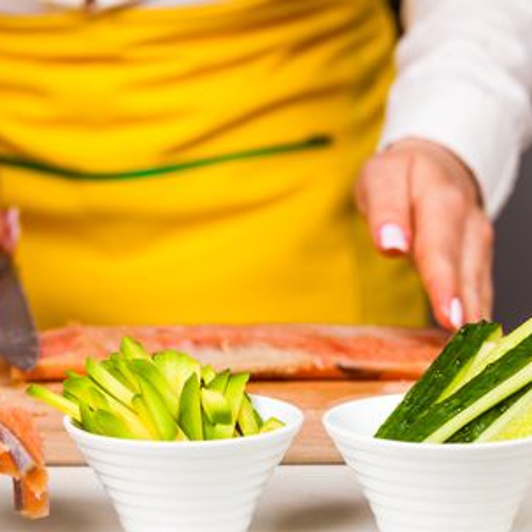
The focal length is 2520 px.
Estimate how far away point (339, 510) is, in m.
1.299
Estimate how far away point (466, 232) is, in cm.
160.8
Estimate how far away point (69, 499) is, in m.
1.320
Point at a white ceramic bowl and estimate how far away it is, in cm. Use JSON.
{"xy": [436, 481], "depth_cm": 120.3}
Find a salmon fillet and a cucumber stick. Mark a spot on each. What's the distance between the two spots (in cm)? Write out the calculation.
Salmon fillet: at (255, 348), depth ≈ 153.6 cm
Cucumber stick: at (494, 383), depth ≈ 120.9 cm
Difference in the image plane ≈ 10.3 cm
Depth difference = 153.6 − 120.9 = 32.7 cm
Total distance = √(difference in the image plane² + depth difference²) = √(10.3² + 32.7²) = 34.3 cm
